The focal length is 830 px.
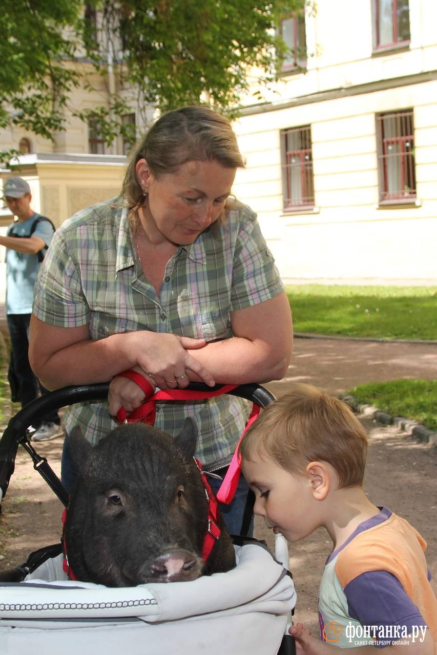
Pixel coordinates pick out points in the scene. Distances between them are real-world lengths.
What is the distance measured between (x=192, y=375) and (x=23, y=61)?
8554 millimetres

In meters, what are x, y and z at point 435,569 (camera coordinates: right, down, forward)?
(1.11, 1.25, 4.25)

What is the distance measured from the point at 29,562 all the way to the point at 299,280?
68.6 ft

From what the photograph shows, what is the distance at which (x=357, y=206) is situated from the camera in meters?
22.4

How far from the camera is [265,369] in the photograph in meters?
2.54

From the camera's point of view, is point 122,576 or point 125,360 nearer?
point 122,576

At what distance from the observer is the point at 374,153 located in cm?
2195

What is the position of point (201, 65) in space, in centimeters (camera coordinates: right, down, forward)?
(-25, -393, 1241)

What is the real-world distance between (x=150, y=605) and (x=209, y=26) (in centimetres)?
1122

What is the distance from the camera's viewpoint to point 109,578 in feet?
6.11

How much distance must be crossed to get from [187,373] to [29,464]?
4.49m

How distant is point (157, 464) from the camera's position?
2.03 m

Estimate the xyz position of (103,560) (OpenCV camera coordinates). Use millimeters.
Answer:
(-264, 534, 1892)

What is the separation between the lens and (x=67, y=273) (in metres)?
2.50

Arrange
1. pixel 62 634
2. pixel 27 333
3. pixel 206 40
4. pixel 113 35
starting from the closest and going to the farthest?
pixel 62 634 → pixel 27 333 → pixel 206 40 → pixel 113 35

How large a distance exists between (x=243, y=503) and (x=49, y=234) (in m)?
5.20

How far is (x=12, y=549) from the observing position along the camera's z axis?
4691 mm

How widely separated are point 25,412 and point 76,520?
43cm

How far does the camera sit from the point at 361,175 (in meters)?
22.3

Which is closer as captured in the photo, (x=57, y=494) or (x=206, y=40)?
(x=57, y=494)

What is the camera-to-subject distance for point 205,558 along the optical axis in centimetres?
200

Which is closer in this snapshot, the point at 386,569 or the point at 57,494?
the point at 386,569

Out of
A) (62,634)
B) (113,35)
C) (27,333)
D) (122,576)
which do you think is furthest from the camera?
(113,35)
